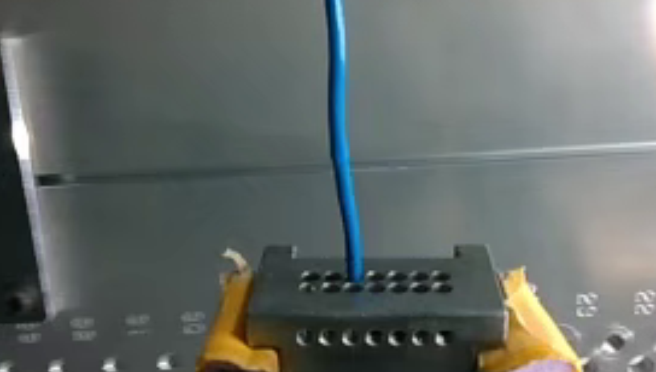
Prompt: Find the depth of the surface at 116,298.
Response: around 0.264 meters

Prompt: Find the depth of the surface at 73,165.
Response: around 0.253 meters

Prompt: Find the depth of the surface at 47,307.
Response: around 0.261 meters

